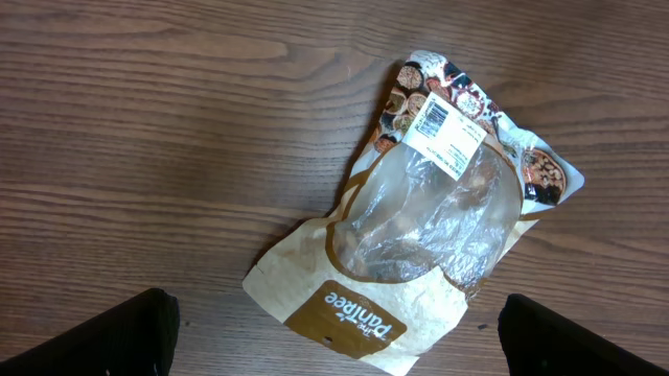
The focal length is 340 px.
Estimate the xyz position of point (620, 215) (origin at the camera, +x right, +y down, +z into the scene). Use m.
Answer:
(0.246, 0.023, 0.291)

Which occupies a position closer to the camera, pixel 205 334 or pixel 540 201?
pixel 540 201

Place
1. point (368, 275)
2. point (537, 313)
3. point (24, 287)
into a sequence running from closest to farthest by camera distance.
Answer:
1. point (537, 313)
2. point (368, 275)
3. point (24, 287)

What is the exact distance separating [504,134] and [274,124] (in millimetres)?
165

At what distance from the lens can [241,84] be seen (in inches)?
9.88

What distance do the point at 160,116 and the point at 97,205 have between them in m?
0.081

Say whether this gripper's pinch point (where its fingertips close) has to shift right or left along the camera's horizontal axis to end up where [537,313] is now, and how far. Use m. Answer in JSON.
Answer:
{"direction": "right", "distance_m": 0.049}

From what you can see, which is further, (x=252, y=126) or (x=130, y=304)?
(x=252, y=126)

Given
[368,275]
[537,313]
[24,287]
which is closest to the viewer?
[537,313]

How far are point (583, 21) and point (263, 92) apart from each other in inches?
10.40

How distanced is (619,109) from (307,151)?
0.264m

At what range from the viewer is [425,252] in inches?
8.74

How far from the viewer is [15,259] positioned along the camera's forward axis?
246mm

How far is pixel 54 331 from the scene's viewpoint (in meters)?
0.253

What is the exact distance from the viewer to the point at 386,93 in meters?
0.262

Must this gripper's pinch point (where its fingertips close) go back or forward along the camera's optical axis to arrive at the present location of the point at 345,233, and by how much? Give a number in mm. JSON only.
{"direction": "forward", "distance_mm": 128}

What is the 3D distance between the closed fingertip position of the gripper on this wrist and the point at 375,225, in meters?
0.127

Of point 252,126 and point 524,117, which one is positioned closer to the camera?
point 252,126

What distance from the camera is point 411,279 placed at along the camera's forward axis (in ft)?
0.728

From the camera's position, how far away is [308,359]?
27.4 centimetres

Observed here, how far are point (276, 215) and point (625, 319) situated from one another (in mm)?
322

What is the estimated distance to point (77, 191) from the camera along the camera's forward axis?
246 mm

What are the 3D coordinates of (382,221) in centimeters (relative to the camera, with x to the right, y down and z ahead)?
(2.9, 2.1, 21.9)

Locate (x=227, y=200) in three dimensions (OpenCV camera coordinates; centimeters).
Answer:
(-8.3, 0.8, 25.7)

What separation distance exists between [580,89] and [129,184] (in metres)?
0.365

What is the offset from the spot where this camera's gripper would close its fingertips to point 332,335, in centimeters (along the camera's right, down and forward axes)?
(-0.2, 7.1, 14.7)

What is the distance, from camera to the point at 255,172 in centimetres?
25.7
